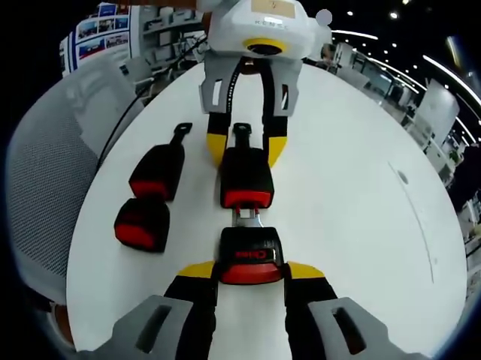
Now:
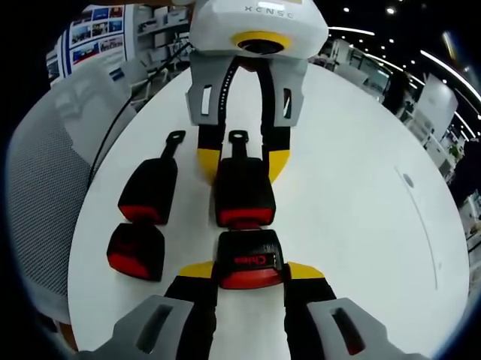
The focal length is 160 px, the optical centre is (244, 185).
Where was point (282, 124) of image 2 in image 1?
[281, 114]
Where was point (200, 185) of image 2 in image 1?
[206, 168]
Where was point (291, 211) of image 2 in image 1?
[289, 195]
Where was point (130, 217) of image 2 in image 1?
[139, 193]
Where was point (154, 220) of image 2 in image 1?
[162, 196]
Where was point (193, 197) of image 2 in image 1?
[199, 179]
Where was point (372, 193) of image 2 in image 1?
[367, 184]
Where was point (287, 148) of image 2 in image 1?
[284, 135]
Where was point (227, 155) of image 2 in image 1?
[231, 145]
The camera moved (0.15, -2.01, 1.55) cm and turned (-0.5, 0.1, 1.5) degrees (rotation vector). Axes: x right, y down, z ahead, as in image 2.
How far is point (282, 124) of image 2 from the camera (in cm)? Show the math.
Same point in image 1: (281, 114)
Lens distortion: too large to triangulate
Depth by eye ≈ 13.6 cm
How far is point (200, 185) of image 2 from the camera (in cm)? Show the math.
Same point in image 1: (206, 168)
Lens distortion: small
With the camera's turn undone = (206, 168) rotated by (0.5, -0.1, -1.5) degrees = (205, 168)
Disparity in y = 168 - 185 = -17 px
Pixels from centre = 168 - 185 = -17 px
Depth = (focal length * move down - pixels from centre * move ahead) / disparity = (160 * (-2.01) - (-17) * 1.55) / (-17) = (-321.6 - (-26.35)) / (-17) = -295.25 / (-17) = 17.4 cm
